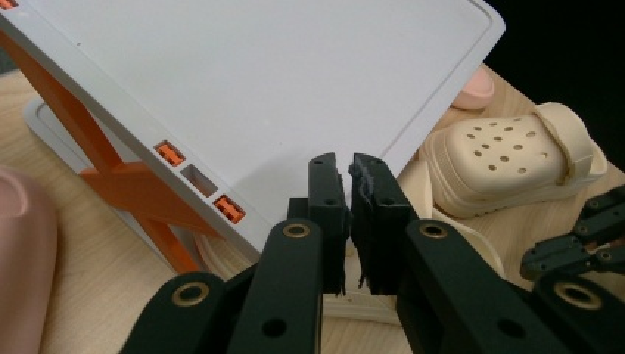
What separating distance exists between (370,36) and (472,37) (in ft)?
0.256

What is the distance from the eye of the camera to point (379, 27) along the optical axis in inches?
6.95

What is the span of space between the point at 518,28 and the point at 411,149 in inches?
24.98

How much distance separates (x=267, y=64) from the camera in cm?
13.8

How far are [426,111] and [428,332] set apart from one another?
10.9 cm

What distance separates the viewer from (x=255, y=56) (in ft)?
0.452

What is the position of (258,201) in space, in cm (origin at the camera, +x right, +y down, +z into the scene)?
(-1.7, 0.8, 10.6)

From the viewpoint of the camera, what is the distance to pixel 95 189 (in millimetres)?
236

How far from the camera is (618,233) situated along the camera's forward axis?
0.724ft

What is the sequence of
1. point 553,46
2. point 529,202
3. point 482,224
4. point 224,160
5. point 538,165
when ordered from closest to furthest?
1. point 224,160
2. point 538,165
3. point 482,224
4. point 529,202
5. point 553,46

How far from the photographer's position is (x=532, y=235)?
1.210ft

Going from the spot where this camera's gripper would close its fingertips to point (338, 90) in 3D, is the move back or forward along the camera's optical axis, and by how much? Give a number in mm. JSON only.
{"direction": "forward", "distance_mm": 30}

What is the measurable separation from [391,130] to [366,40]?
0.058 metres

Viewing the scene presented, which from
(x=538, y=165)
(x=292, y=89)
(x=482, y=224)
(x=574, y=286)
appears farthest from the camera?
(x=482, y=224)

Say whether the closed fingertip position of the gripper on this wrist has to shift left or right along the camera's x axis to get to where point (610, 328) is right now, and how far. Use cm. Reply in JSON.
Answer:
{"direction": "right", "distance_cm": 3.6}

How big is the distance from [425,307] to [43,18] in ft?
0.509

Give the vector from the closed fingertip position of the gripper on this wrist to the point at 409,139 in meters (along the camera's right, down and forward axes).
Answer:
(0.032, -0.023, 0.026)

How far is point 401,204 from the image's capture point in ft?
0.257

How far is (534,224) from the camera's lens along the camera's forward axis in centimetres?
37.8

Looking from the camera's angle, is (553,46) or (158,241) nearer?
(158,241)

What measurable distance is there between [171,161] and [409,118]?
10.3 centimetres

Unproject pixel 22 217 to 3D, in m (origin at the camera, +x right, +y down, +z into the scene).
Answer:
(-0.177, 0.025, 0.195)

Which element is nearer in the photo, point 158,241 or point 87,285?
point 158,241

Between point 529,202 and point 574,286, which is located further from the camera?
point 529,202

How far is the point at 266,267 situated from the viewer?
0.201 feet

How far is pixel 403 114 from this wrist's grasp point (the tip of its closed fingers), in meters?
0.059

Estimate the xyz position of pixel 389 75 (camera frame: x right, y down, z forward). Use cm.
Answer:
(3.9, -5.0, 15.9)
